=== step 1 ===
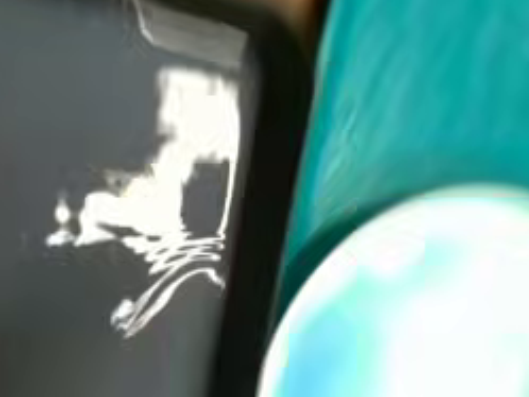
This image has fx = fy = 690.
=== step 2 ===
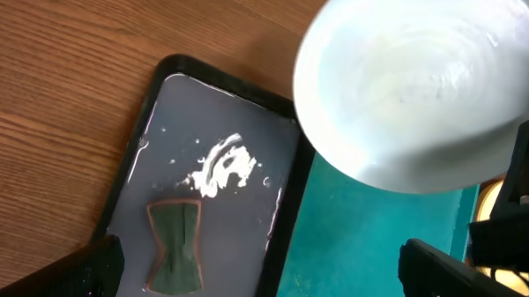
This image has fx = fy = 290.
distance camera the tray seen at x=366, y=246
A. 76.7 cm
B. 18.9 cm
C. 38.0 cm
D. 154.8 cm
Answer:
C.
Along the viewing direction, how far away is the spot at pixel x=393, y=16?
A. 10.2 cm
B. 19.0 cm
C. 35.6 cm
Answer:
B.
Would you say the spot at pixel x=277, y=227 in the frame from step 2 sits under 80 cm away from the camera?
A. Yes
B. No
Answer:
A.
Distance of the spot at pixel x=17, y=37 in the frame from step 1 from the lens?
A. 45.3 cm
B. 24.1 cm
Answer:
B.
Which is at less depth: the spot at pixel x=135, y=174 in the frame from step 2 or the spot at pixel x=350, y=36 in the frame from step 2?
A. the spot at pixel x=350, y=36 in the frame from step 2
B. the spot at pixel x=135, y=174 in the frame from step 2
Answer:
A.
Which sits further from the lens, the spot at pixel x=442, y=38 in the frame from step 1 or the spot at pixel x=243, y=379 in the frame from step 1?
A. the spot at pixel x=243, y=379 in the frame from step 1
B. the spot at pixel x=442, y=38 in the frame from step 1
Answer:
B.
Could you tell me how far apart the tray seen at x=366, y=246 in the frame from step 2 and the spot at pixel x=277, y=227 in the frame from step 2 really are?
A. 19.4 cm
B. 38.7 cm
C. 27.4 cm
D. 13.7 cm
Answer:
D.
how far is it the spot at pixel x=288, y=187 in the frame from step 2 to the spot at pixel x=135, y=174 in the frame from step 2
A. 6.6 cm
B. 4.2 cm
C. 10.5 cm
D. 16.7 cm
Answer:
D.
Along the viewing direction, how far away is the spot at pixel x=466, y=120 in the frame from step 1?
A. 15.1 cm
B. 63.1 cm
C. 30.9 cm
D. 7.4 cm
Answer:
C.
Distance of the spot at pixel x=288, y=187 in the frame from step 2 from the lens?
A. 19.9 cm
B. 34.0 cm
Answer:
B.
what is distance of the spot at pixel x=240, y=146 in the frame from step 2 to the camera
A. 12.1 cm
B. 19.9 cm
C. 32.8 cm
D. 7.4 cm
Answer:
C.
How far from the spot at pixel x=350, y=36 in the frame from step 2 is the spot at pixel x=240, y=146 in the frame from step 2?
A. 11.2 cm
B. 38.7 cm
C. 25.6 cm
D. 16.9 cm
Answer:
D.
